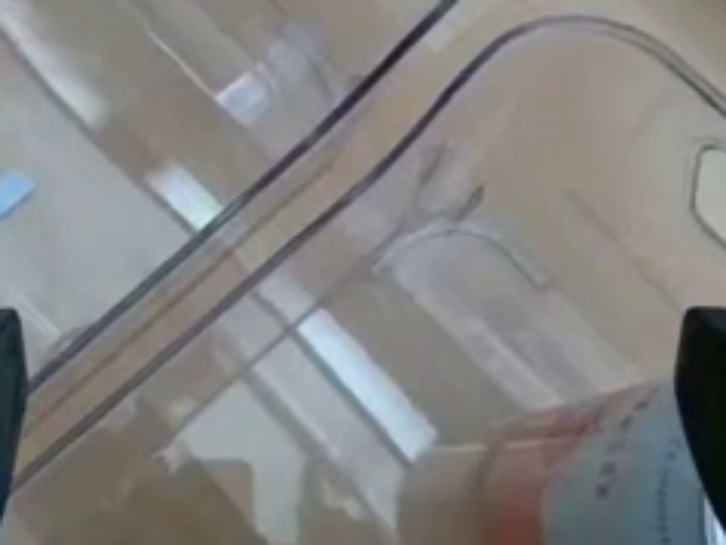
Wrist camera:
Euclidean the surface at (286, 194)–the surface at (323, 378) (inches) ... 2.3
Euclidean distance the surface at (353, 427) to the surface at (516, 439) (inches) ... 1.9
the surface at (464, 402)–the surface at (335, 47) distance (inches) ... 4.8
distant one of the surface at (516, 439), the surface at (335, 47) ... surface at (335, 47)
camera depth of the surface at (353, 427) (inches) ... 11.8
